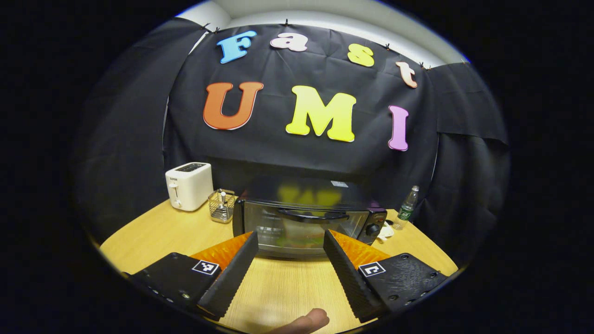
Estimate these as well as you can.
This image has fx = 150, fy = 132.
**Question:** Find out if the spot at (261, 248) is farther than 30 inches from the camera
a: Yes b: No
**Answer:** b

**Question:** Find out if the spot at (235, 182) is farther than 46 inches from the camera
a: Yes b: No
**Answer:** b

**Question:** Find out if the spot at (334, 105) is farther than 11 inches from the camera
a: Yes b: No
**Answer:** a

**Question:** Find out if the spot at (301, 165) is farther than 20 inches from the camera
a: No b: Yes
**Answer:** b

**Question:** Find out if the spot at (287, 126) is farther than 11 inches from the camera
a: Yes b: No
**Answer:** a

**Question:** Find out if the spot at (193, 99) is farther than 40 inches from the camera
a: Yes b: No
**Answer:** b

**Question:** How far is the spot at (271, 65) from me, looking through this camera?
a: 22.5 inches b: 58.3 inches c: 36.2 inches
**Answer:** a

